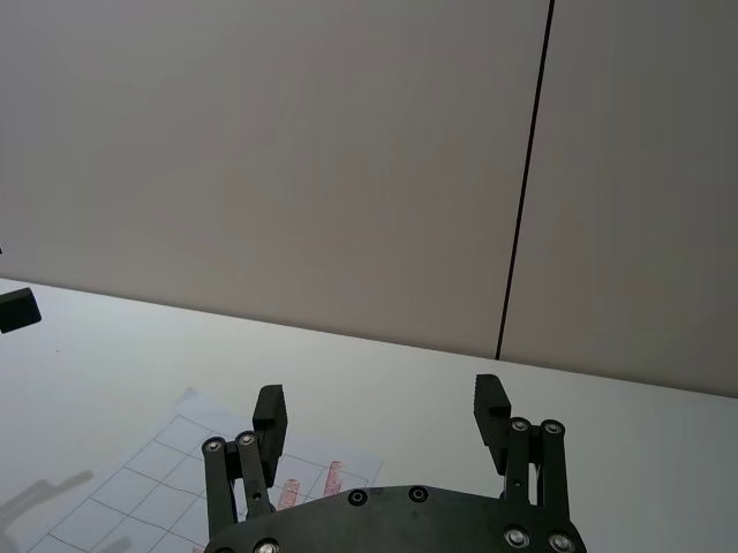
greater camera distance (the spot at <659, 44>, the spot at <295, 366>) - the spot at <295, 366>
Euclidean distance the spot at <464, 272> to the spot at <197, 380> - 31.2 centimetres
the spot at <197, 380> depth (from camera) - 47.9 centimetres
real distance the spot at <659, 44> to the spot at <98, 239> - 70.0 centimetres
Euclidean the spot at <295, 366>–the spot at <319, 222> - 17.0 centimetres
the spot at <319, 222> depth (from camera) - 54.1 centimetres
the spot at <338, 70> observed depth - 46.8 centimetres
